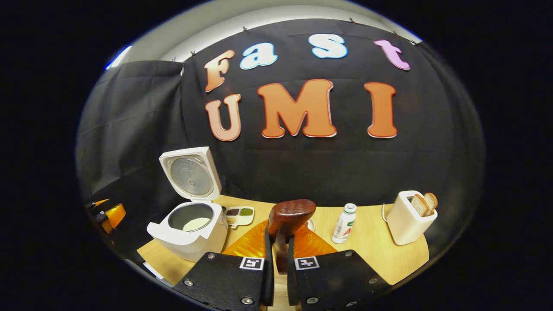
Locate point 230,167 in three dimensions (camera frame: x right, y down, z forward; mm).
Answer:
(-306, 69, 859)

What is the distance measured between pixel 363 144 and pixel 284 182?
47.6 centimetres

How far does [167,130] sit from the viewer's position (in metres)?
0.782

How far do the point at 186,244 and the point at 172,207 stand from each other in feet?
2.767

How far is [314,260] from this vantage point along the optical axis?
6.0 centimetres

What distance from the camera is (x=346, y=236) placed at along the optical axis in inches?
13.60

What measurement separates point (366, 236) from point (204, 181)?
2.146ft

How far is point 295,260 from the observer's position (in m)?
0.062

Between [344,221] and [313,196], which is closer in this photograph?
[344,221]

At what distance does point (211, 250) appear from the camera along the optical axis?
0.296 meters

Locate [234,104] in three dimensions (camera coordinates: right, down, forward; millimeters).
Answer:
(-246, -348, 705)

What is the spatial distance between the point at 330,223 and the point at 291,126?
0.541 m

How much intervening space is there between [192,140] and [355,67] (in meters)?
1.183

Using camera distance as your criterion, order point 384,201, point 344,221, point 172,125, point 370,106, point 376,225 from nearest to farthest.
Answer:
point 344,221 → point 376,225 → point 370,106 → point 384,201 → point 172,125

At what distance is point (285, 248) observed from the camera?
0.304 feet

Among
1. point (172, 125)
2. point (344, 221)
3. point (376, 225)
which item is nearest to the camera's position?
point (344, 221)

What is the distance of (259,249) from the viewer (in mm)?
78

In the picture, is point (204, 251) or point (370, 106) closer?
point (204, 251)

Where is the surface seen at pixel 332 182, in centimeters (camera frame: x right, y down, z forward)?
(28.2, 13.8, 66.6)

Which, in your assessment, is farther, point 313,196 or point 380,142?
point 313,196

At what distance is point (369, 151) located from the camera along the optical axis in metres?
0.557

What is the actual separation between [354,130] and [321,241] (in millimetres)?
609

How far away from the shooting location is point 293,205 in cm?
8.9
